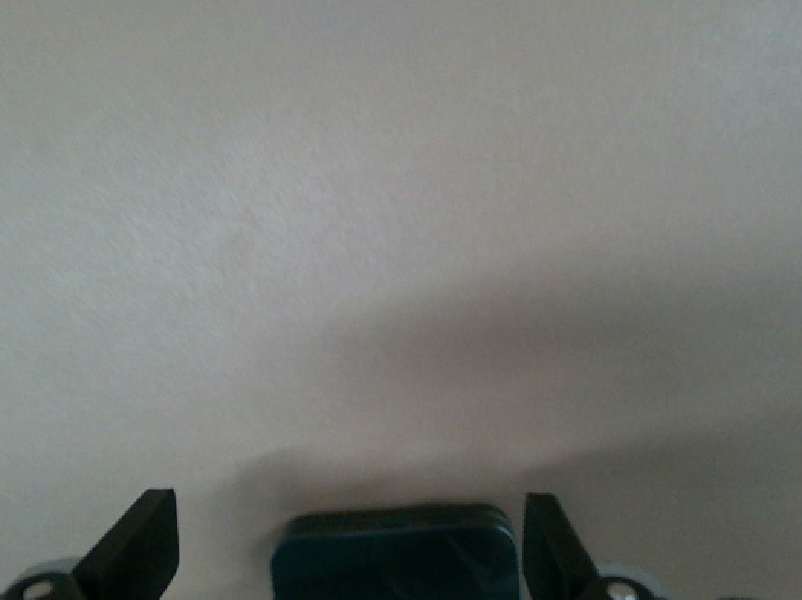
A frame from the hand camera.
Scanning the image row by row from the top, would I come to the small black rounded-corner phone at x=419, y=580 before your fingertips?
No

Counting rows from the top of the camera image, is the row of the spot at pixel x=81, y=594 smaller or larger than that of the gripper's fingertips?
Larger

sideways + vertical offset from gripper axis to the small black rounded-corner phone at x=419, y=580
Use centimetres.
Right: 1.8 centimetres, then down: 2.6 centimetres

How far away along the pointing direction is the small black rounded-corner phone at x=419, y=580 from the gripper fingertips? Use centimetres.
0.6 centimetres

